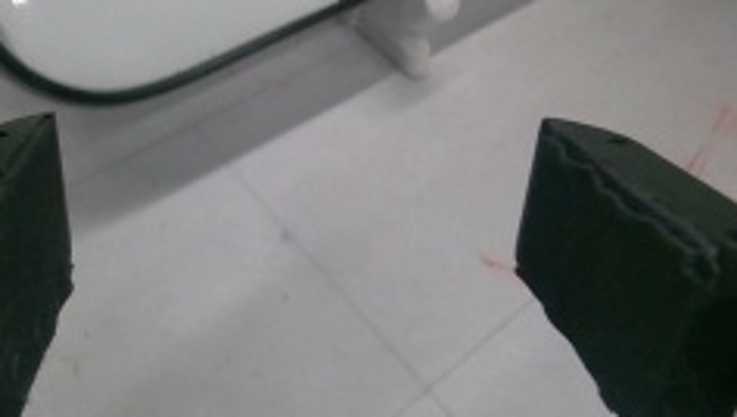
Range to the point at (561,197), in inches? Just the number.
4.1
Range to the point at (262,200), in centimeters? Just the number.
17.5
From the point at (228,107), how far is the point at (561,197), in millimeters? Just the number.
113
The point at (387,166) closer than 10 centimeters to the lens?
No
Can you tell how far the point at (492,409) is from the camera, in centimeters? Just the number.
15.9
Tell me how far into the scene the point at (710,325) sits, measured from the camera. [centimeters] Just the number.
8.2
